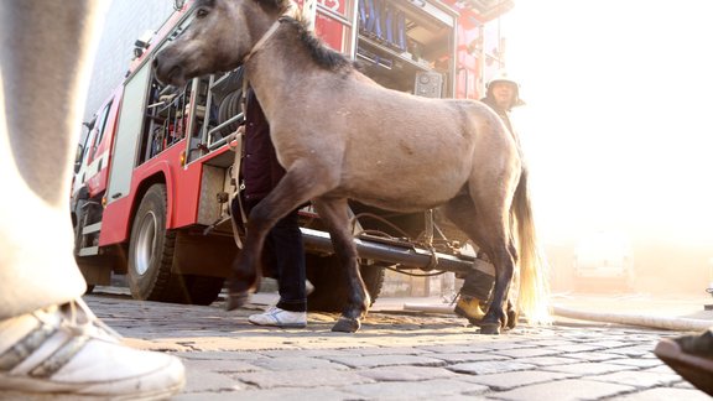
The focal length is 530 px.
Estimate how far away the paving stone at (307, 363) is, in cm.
182.0
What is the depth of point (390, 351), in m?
2.329
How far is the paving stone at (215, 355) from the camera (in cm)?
191.1
